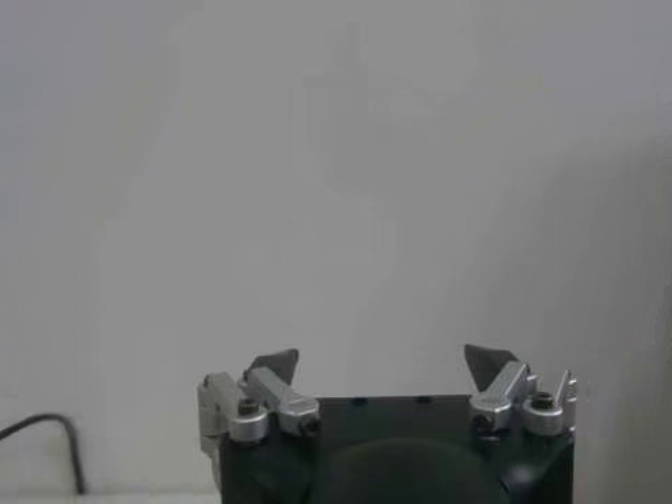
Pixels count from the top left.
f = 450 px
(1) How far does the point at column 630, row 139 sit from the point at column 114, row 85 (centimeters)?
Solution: 54.1 centimeters.
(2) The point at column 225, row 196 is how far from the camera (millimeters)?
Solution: 468 millimeters.
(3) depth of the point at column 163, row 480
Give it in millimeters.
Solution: 502 millimeters.
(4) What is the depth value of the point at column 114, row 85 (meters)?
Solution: 0.451 meters.
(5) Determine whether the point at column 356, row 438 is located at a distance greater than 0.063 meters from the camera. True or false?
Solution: True.
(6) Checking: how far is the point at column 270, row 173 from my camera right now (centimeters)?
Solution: 46.7 centimeters.
